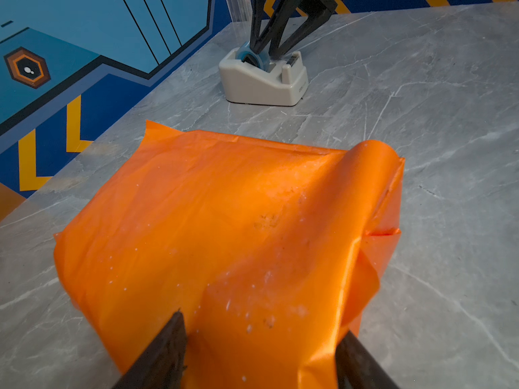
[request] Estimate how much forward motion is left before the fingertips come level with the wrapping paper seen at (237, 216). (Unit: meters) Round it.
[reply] 0.04 m
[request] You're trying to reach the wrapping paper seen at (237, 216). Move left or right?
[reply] Left
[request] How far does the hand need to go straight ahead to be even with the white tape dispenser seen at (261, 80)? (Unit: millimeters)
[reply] 261 mm
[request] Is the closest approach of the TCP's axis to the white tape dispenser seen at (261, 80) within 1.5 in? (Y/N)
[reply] N
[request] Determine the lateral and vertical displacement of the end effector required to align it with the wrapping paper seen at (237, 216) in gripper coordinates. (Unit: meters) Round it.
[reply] Left by 0.01 m / up by 0.03 m
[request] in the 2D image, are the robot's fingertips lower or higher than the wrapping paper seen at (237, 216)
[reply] Lower
